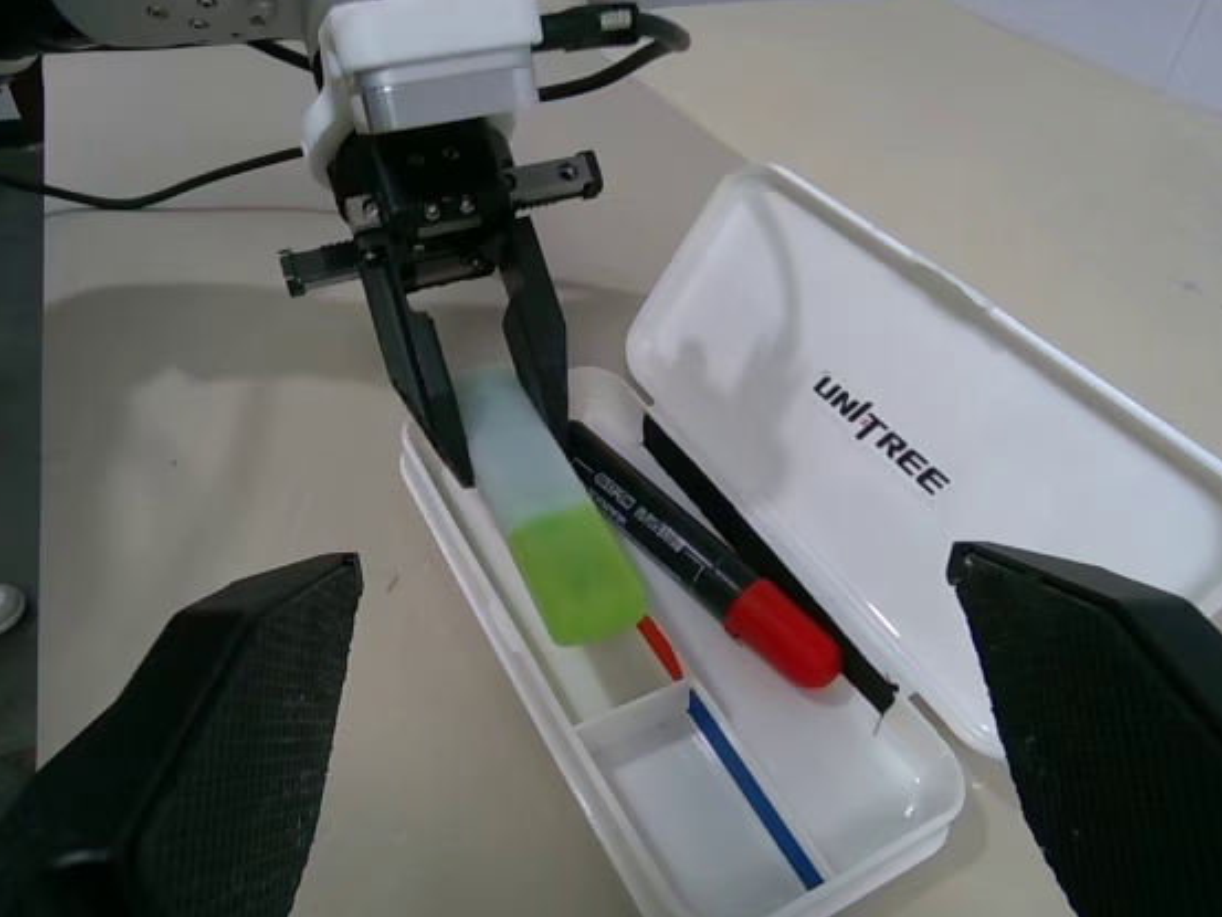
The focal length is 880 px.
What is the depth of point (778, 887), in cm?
20.9
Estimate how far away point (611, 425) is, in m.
0.334
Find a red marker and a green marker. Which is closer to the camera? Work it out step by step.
Red marker: pixel (694, 551), depth ≈ 26.8 cm
Green marker: pixel (535, 522), depth ≈ 23.6 cm
Compare the depths: 23.6 < 26.8
Closer: green marker
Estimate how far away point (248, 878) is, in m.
0.069
